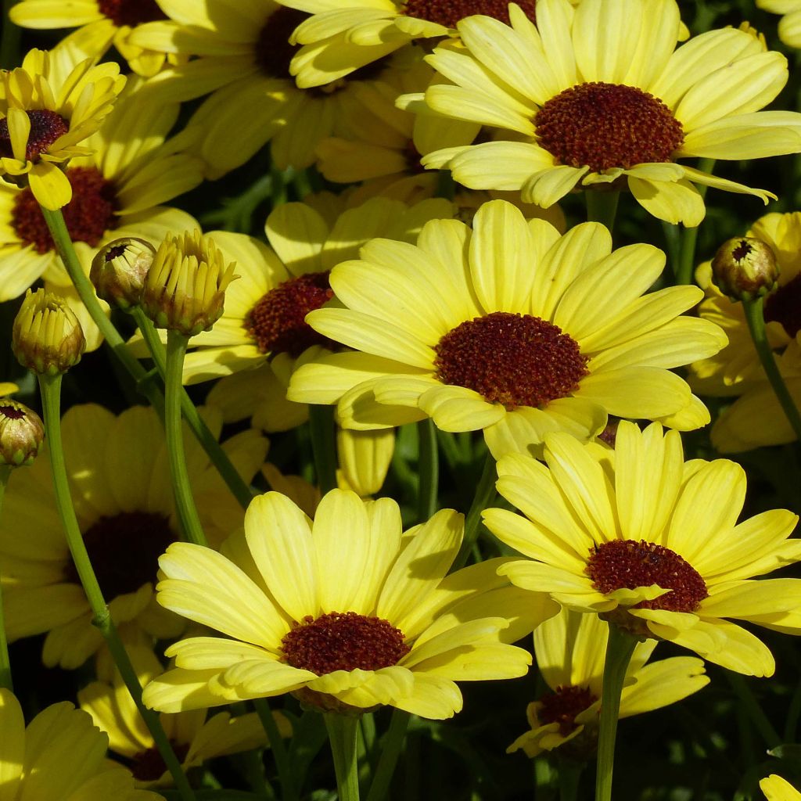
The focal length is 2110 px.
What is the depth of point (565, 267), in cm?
29.1
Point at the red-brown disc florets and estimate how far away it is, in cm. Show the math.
Position in the image: (511, 360)
Opposite edges: (434, 350), (587, 369)
Size in pixels = sqrt((587 - 434)^2 + (369 - 350)^2) = 154 px
True size: about 2.0 cm
Depth = focal length * true size / size in pixels = 2110 * 2.0 / 154 = 27.4 cm
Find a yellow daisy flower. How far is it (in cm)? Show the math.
Position in the image: (505, 332)
Opposite edges: (307, 319), (723, 335)
Size in pixels = sqrt((723 - 307)^2 + (335 - 319)^2) = 416 px
True size: about 5.6 cm
Depth = focal length * true size / size in pixels = 2110 * 5.6 / 416 = 28.4 cm
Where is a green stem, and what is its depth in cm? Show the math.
Position in the image: (177, 440)
Opposite edges: (169, 331), (190, 540)
Size in pixels = sqrt((190 - 169)^2 + (540 - 331)^2) = 210 px
True size: about 2.6 cm
Depth = focal length * true size / size in pixels = 2110 * 2.6 / 210 = 26.1 cm
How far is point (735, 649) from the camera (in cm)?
23.9
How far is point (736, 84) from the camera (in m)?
0.318
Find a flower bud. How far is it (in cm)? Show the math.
Position in the image: (187, 285)
Opposite edges: (175, 330), (199, 231)
Size in pixels = sqrt((199 - 175)^2 + (330 - 231)^2) = 102 px
True size: about 1.3 cm
Depth = focal length * true size / size in pixels = 2110 * 1.3 / 102 = 26.9 cm
